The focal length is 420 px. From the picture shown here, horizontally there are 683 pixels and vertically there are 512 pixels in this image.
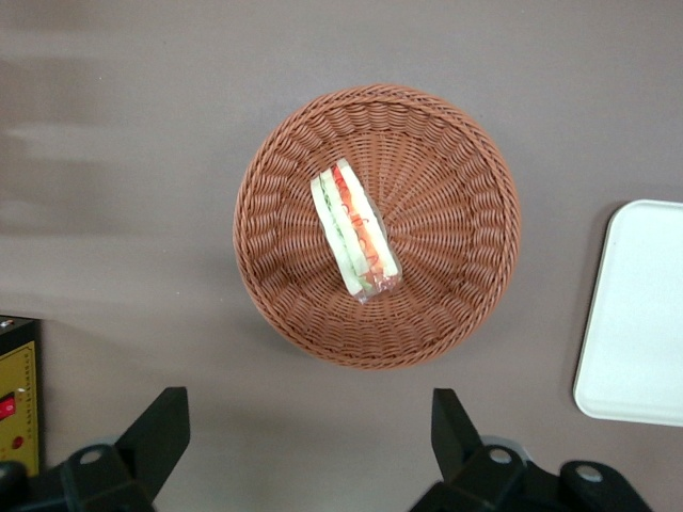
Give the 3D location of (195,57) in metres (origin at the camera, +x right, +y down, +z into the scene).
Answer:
(-0.162, -0.223, 0.448)

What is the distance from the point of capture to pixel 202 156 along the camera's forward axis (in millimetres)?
467

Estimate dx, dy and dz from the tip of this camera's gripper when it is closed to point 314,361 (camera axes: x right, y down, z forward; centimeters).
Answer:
(-2.5, 7.0, 34.6)

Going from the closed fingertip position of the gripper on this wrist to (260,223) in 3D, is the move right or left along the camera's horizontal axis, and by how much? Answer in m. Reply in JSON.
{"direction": "left", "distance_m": 0.078}

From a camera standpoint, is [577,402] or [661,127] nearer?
[661,127]

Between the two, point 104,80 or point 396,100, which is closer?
point 396,100

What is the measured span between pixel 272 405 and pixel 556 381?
35.3 centimetres

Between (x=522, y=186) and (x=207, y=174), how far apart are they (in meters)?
0.36

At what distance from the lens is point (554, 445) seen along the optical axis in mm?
521

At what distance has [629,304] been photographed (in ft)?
1.59

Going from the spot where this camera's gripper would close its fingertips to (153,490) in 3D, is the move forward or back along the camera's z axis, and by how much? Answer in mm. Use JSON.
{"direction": "back", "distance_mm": 42}

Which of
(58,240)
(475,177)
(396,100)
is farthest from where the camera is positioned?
(58,240)

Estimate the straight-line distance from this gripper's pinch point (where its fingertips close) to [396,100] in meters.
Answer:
0.32

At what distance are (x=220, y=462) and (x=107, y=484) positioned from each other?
1.659 feet

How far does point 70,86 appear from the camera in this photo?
45.7cm

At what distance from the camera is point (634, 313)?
0.48 meters

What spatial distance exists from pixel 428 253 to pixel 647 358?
0.30 m

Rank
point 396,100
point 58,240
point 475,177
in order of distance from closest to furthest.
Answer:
point 396,100 → point 475,177 → point 58,240

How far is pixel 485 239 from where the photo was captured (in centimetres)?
44.5

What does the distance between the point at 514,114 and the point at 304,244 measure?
0.893ft

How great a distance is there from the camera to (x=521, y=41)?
0.44 metres

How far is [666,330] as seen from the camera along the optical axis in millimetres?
488

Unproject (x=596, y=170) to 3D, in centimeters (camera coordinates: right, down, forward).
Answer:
(28.1, -10.2, 45.9)

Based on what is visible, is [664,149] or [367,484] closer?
[664,149]

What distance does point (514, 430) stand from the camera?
519mm

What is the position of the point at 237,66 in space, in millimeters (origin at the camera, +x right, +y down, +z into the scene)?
(-116, -213, 449)

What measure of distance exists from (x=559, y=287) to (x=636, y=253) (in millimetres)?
93
